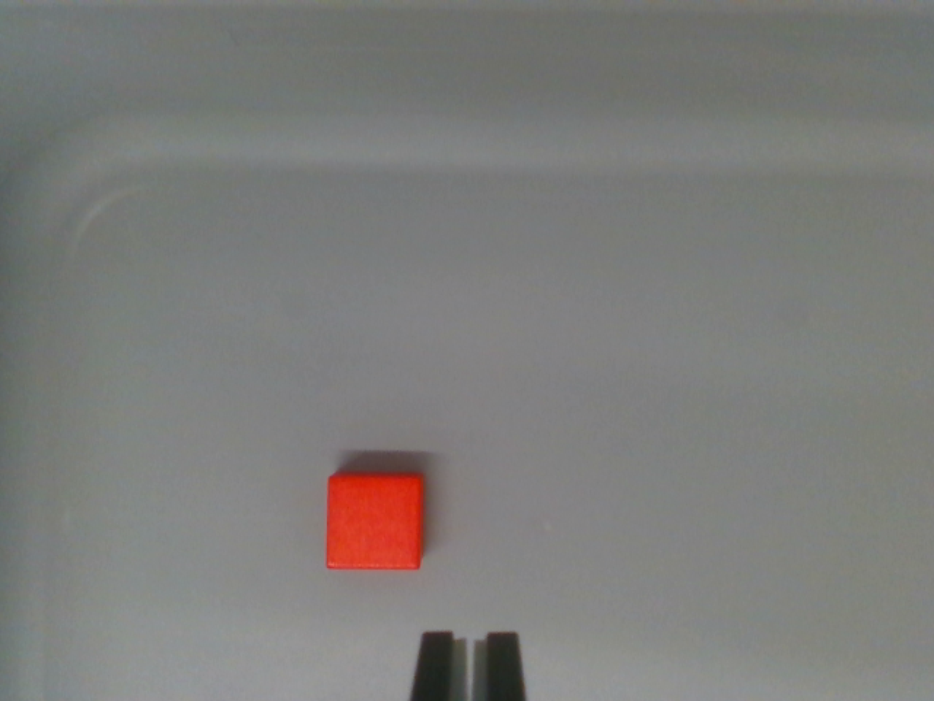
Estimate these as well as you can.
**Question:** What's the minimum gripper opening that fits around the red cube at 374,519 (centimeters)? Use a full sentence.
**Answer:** The breadth of the red cube at 374,519 is about 4.3 cm.

